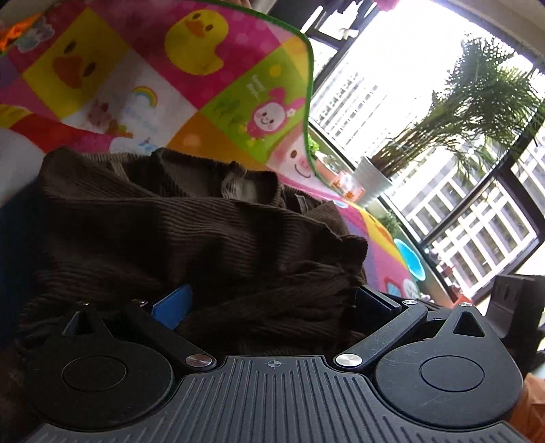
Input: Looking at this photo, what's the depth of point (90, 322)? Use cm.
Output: approx. 6.9 cm
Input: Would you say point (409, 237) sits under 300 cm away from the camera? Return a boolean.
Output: true
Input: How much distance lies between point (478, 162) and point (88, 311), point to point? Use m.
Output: approx. 2.139 m
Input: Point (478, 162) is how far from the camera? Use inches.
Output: approx. 55.3 in
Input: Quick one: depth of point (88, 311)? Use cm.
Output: approx. 7.5 cm
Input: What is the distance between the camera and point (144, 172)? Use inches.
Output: approx. 7.7 in
